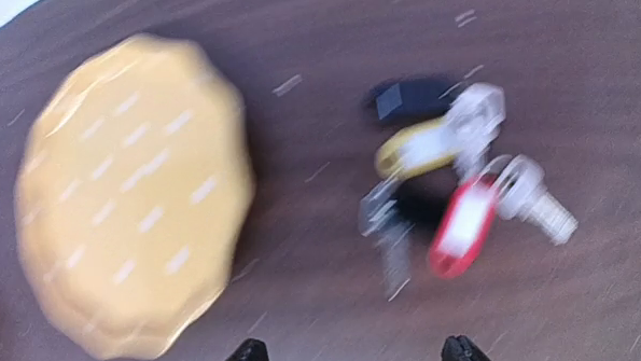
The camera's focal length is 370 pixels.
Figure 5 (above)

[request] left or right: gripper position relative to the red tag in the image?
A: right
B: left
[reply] B: left
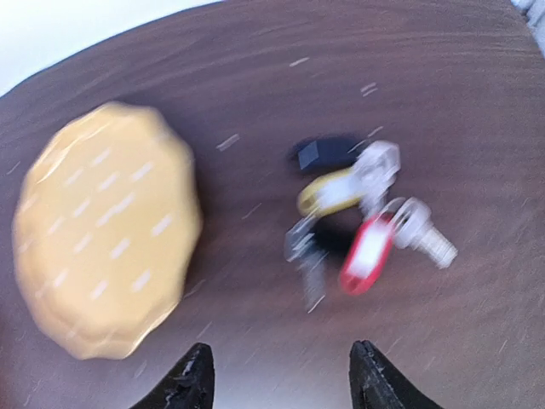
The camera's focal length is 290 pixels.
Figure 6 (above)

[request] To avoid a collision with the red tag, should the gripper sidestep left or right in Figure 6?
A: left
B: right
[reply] A: left
